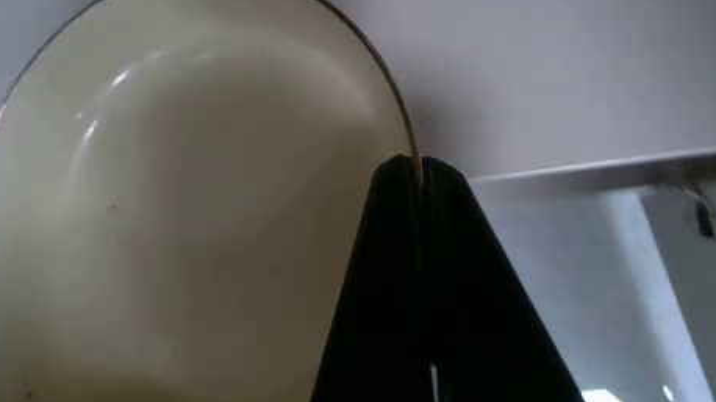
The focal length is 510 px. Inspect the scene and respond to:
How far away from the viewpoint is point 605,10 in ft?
0.676

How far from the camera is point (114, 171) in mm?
186

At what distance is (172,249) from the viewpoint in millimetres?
182

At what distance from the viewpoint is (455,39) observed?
21.7cm

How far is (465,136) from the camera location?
8.57 inches

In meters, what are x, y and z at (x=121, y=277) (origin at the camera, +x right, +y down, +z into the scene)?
(-0.084, 0.027, 0.184)

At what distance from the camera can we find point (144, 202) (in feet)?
0.600

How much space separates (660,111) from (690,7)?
0.045 meters

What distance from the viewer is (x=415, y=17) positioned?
0.220 meters

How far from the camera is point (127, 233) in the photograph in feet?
0.606

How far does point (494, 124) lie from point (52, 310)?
7.15 inches

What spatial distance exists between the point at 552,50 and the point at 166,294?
0.180 meters

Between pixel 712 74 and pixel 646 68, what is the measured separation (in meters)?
0.026

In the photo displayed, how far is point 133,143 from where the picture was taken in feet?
0.602

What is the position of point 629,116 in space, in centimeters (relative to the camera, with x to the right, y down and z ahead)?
(11.3, -3.5, 20.5)

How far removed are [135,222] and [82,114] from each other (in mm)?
44

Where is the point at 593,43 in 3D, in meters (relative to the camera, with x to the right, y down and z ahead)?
(0.099, -0.066, 0.207)

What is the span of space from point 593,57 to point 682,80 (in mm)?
37
